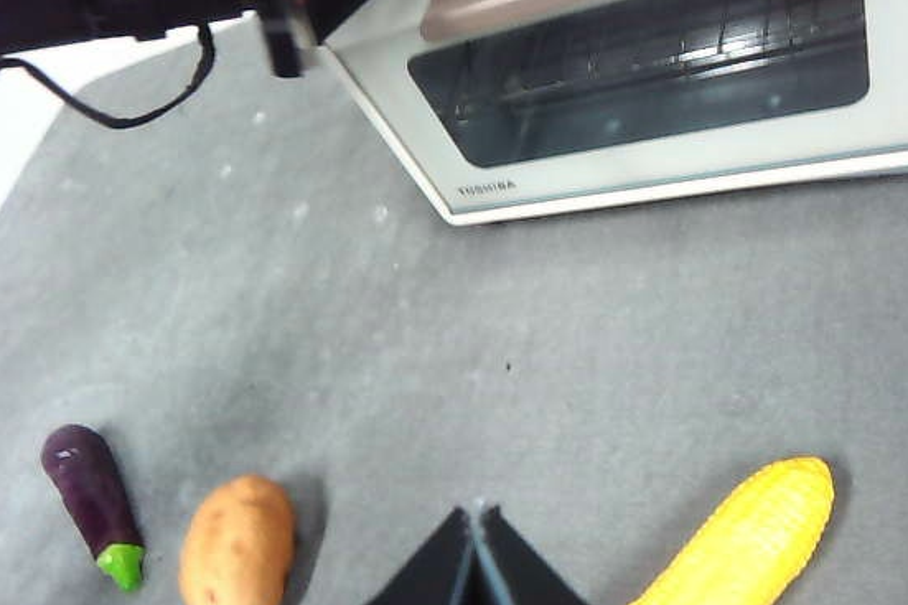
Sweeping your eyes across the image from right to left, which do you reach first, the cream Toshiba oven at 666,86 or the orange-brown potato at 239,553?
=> the cream Toshiba oven
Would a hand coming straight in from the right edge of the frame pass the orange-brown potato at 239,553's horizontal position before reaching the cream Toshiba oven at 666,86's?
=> no
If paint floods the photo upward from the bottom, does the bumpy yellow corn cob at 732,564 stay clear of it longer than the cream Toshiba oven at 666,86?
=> no
